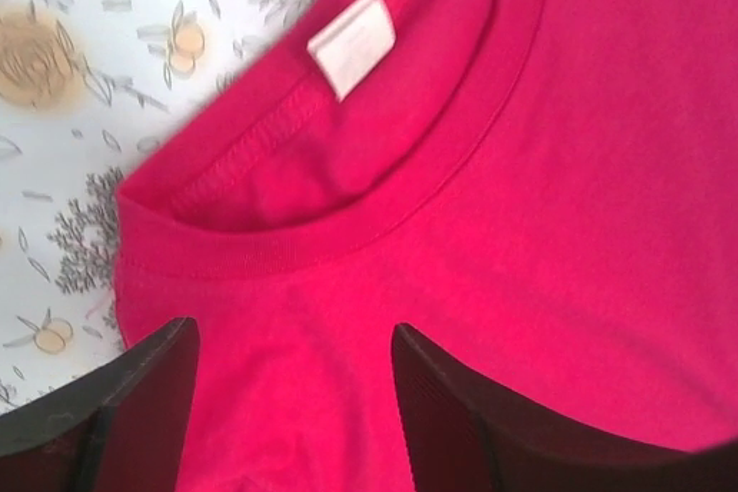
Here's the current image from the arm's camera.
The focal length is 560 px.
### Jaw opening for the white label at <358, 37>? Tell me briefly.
The white label at <358, 37> is approximately 2.9 cm in width.

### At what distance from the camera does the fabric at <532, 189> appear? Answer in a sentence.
The image puts the fabric at <532, 189> at a depth of 22.8 cm.

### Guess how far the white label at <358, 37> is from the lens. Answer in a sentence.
Relative to the camera, the white label at <358, 37> sits at a depth of 19.0 cm.

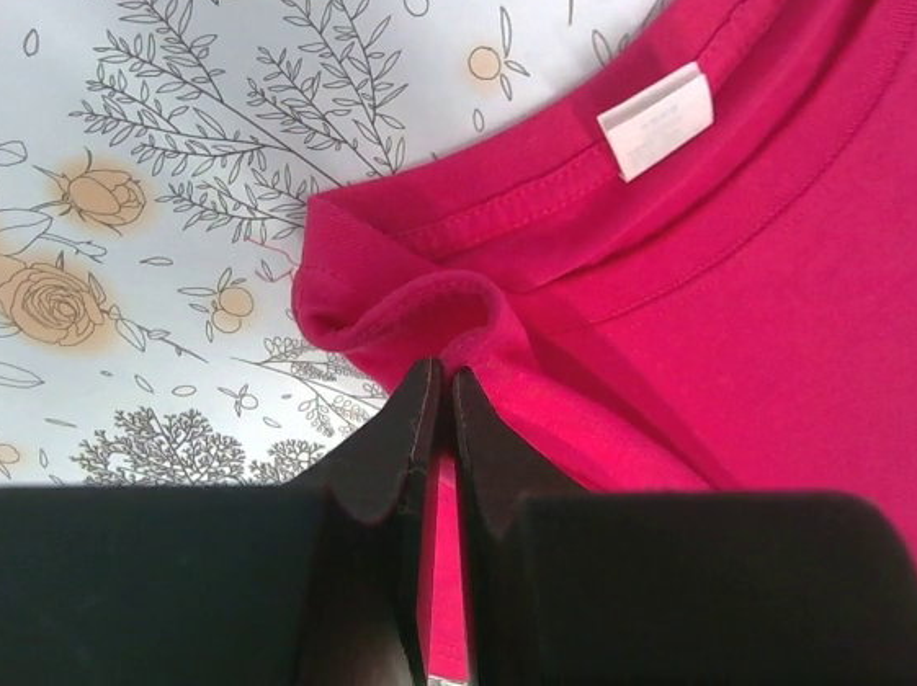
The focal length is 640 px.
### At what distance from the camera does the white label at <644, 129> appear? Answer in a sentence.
The image puts the white label at <644, 129> at a depth of 15.4 cm.

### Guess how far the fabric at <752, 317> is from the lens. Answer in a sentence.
Relative to the camera, the fabric at <752, 317> sits at a depth of 20.6 cm.

